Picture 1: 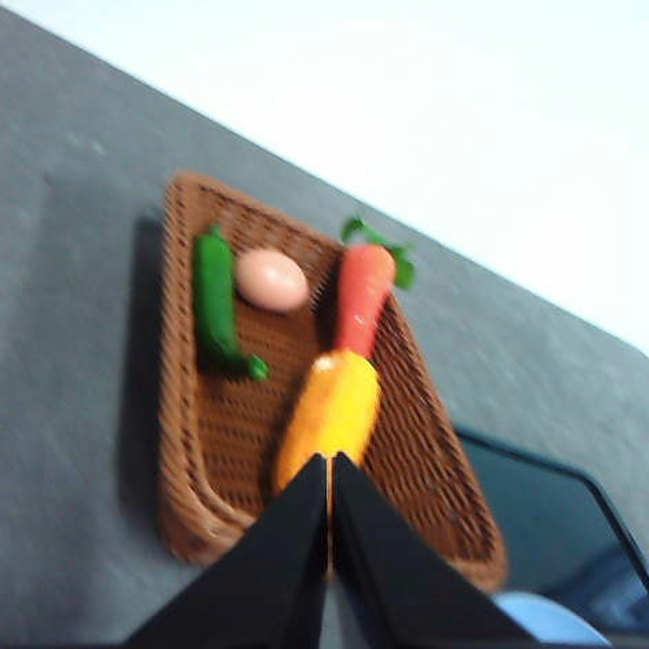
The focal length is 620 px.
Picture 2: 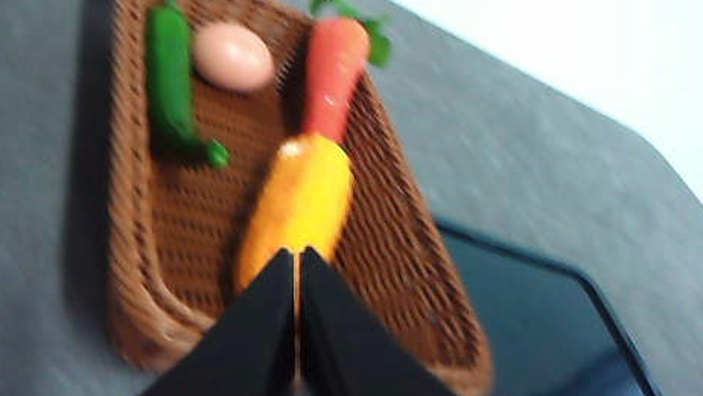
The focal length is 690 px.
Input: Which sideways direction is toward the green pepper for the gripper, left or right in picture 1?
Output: left
